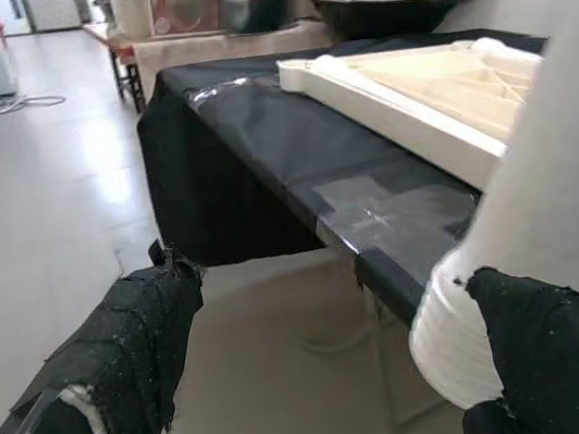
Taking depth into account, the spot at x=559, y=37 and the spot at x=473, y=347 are 4.0 inches apart.
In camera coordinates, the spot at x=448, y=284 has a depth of 6.3 inches.
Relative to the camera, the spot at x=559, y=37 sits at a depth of 5.1 inches.
